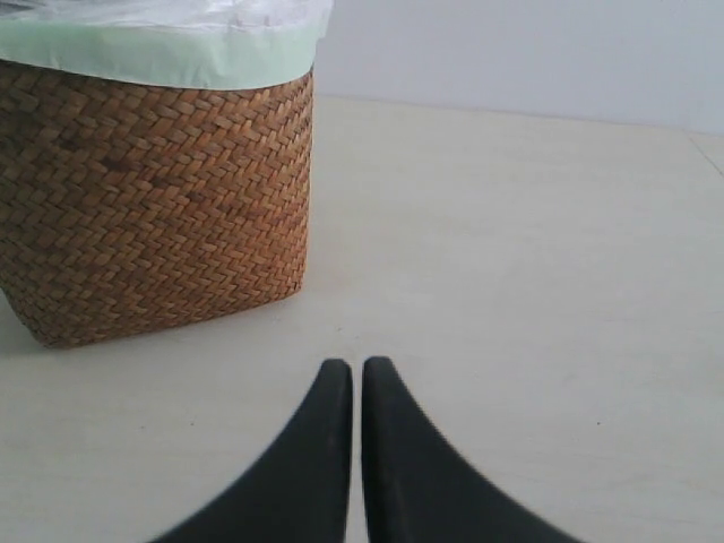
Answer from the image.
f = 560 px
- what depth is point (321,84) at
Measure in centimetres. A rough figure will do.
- 65 centimetres
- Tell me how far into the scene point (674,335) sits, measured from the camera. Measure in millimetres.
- 379 millimetres
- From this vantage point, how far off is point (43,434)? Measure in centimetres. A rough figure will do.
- 28 centimetres
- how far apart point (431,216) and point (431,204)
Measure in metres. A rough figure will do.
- 0.02 metres
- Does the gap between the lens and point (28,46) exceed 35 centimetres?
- no
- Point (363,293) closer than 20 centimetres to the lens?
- no
